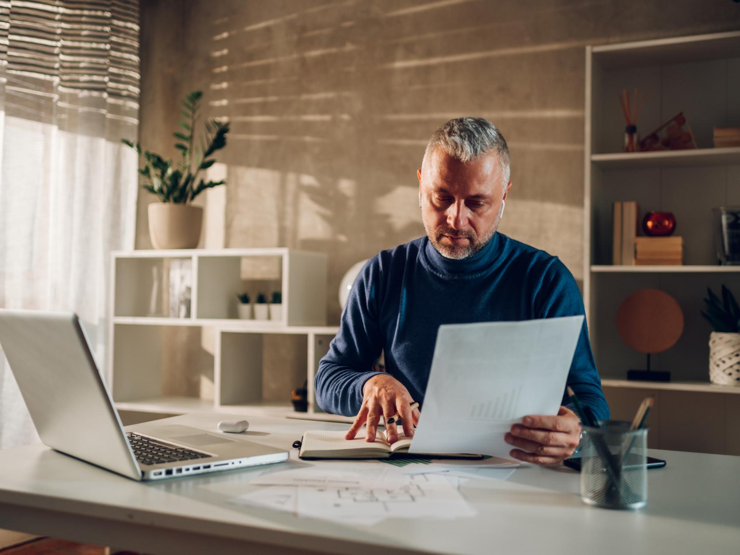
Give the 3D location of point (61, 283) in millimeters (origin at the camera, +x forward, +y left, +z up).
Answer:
(3019, 1401, -26)

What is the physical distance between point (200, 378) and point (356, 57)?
181 centimetres

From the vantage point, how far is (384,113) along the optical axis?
10.3 ft

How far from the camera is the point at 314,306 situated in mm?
3048

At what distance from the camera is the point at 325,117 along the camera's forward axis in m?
3.29

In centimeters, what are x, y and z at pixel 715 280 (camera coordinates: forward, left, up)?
(259, -135, -1)

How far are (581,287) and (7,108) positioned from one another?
2.51 m

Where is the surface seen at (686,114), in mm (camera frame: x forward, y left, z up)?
(2629, -1257, 648)

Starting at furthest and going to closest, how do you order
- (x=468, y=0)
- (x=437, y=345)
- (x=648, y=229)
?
(x=468, y=0), (x=648, y=229), (x=437, y=345)

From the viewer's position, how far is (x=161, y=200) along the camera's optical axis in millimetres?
3101

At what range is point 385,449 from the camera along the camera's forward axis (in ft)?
4.02

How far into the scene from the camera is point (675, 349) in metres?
2.62

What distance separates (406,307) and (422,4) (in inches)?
74.3

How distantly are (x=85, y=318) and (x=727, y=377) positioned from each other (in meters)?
2.74

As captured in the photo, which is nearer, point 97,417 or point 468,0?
point 97,417

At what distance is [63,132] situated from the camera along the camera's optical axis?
3036 millimetres

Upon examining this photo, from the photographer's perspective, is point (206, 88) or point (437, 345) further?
point (206, 88)

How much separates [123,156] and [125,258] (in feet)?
1.76

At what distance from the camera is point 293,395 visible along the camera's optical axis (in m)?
2.94

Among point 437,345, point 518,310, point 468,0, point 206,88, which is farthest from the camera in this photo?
point 206,88

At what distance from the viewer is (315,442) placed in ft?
4.27

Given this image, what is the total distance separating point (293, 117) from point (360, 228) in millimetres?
695
